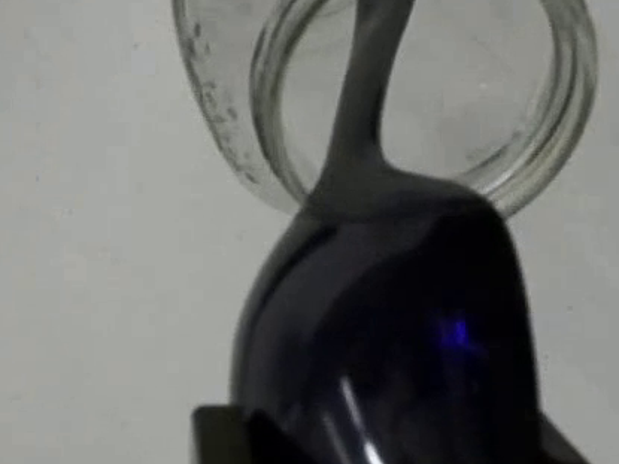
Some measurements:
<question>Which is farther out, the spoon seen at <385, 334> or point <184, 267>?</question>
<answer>Point <184, 267>.</answer>
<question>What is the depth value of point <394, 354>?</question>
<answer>5.7 inches.</answer>
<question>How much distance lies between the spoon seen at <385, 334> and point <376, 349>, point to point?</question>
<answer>0.1 inches.</answer>
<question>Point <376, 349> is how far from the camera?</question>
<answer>5.8 inches.</answer>
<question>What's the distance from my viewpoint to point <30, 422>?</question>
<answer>17.1 inches.</answer>
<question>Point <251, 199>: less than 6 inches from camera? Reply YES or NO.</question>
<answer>NO.</answer>
